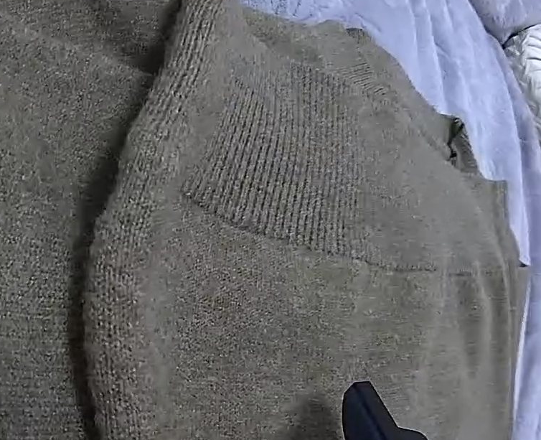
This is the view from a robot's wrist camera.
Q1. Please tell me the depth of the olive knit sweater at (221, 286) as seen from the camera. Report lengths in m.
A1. approx. 0.115 meters

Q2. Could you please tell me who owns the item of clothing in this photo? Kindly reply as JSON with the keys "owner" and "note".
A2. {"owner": null, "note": "The photo does not show who owns the clothing, so I can't tell."}

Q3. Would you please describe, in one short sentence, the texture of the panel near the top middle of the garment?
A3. It has a ribbed texture with raised parallel lines.

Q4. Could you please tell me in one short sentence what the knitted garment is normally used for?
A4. It is normally worn on the body to keep warm.

